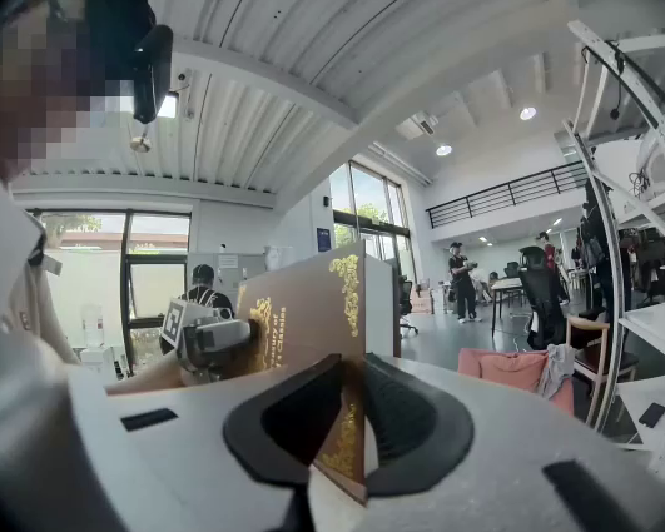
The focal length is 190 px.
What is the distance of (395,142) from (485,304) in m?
5.780

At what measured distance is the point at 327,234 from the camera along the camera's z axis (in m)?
3.711

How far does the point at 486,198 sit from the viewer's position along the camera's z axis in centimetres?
511.6

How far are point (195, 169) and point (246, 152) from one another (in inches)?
30.39

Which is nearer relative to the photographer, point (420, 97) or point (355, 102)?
point (420, 97)

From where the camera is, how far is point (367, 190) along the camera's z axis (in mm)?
5304

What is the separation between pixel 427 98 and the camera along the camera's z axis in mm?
1075

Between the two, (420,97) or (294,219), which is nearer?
(420,97)

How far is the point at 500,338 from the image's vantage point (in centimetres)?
211.4

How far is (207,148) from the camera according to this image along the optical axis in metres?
1.759

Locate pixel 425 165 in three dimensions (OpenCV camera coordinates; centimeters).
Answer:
(368.1, -406.1, 655.0)

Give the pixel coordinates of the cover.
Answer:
(346, 429)

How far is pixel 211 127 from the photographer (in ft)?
4.864

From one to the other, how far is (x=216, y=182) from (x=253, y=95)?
5.243ft

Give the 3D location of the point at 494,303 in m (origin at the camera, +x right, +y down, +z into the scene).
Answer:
(2.502, 0.608, 2.338)

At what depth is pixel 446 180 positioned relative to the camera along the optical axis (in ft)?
20.239

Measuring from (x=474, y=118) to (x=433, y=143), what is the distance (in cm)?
164.1

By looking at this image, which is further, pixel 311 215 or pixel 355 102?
pixel 311 215
